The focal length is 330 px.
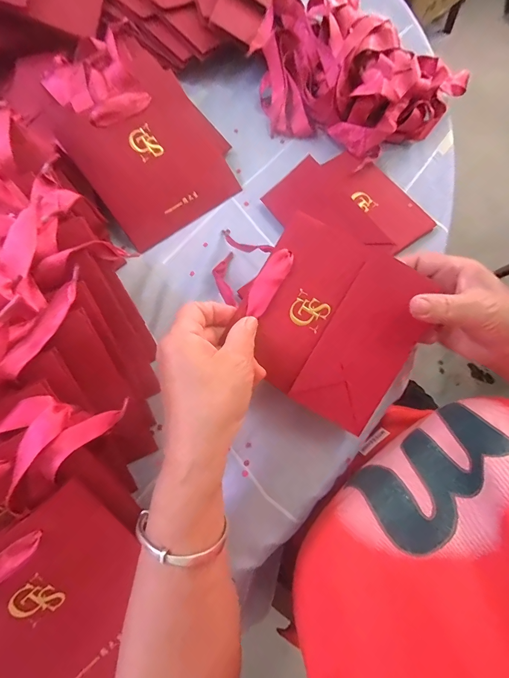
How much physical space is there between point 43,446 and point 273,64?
47.6 centimetres

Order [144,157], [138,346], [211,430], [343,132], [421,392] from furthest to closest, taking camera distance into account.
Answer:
[421,392] → [343,132] → [144,157] → [138,346] → [211,430]

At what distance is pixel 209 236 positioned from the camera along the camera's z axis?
0.36m

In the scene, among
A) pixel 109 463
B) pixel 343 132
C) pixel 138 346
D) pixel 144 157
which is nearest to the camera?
pixel 109 463

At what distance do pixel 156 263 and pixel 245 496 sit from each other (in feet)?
0.81

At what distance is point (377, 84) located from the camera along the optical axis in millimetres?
349

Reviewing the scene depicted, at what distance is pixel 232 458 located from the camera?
29.2cm

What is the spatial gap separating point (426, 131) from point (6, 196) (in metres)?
0.45

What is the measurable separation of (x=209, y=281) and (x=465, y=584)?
0.30m

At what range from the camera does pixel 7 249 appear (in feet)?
0.79

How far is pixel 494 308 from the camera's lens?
0.24 m

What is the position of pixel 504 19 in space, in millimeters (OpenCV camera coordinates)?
(1381, -1765, 1819)

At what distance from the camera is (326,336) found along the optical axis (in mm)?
270

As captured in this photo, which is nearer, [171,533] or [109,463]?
[171,533]

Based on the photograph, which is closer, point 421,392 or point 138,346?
point 138,346

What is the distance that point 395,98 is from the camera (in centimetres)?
35.5

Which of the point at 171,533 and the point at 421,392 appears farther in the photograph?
the point at 421,392

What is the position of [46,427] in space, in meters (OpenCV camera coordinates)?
(-0.138, 0.059, 0.219)

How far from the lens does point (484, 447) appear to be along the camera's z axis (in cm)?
23.0

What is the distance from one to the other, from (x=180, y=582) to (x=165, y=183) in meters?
0.36

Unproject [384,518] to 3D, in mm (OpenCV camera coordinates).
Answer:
(91, 126, 231)

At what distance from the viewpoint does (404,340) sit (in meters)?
0.26

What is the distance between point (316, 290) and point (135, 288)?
0.19m
